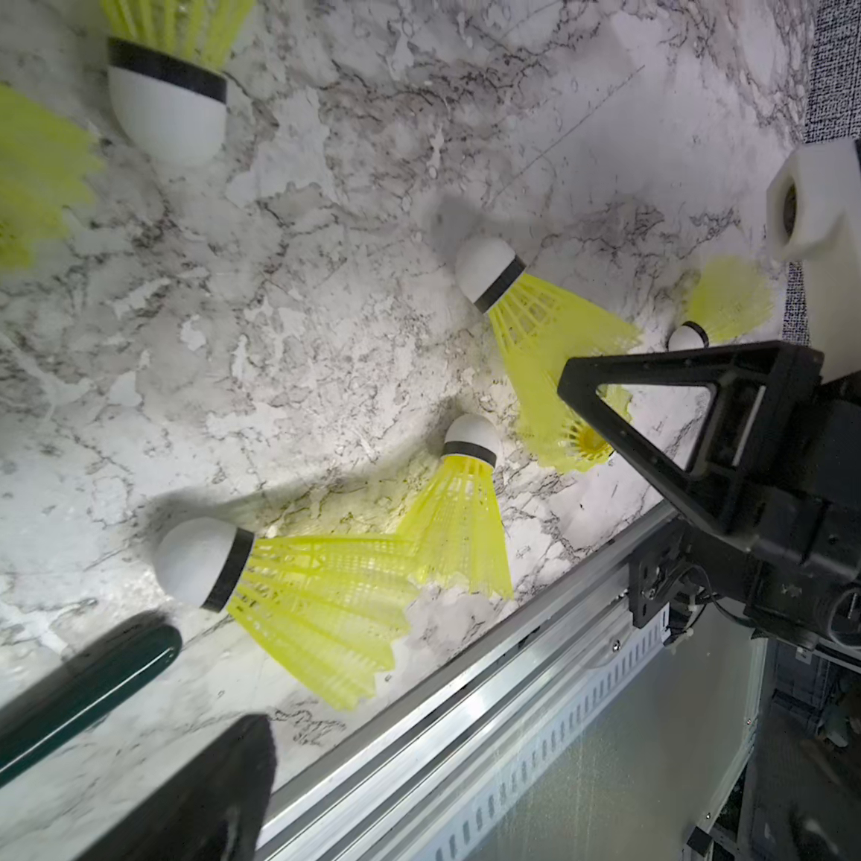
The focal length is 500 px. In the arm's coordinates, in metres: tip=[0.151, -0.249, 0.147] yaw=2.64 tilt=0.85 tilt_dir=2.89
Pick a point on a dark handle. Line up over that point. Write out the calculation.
Dark handle: pixel (136, 662)
Where the gripper would land: (262, 553)
Gap right in the picture ≈ -0.037 m
Gap up in the picture ≈ -0.027 m
Picture right, in the arm's axes = (cos(yaw), sin(yaw)) = (cos(2.64), sin(2.64)) = (-0.877, 0.481)
Picture up, in the arm's axes = (-sin(yaw), cos(yaw)) = (-0.481, -0.877)
Move = gap right × picture right + gap up × picture up = -0.037 × (-0.877, 0.481) + (-0.027) × (-0.481, -0.877) = (0.045, 0.006) m
Target = tip + move = (0.151, -0.249) + (0.045, 0.006) = (0.196, -0.243) m
Length of the move = √(0.045² + 0.006²) = 0.045 m
Already lined up (within 0.02 m)? 0.045 ≥ 0.02, so no
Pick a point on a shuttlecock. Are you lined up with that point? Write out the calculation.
Shuttlecock: pixel (320, 597)
Where the gripper would land: (262, 553)
Gap right in the picture ≈ 0.010 m
Gap up in the picture ≈ -0.014 m
Picture right, in the arm's axes = (cos(yaw), sin(yaw)) = (cos(2.64), sin(2.64)) = (-0.877, 0.481)
Picture up, in the arm's axes = (-sin(yaw), cos(yaw)) = (-0.481, -0.877)
Move = gap right × picture right + gap up × picture up = 0.010 × (-0.877, 0.481) + (-0.014) × (-0.481, -0.877) = (-0.002, 0.017) m
Target = tip + move = (0.151, -0.249) + (-0.002, 0.017) = (0.149, -0.232) m
Length of the move = √((-0.002)² + 0.017²) = 0.017 m
Lined up (within 0.02 m)? 0.017 < 0.02, so yes
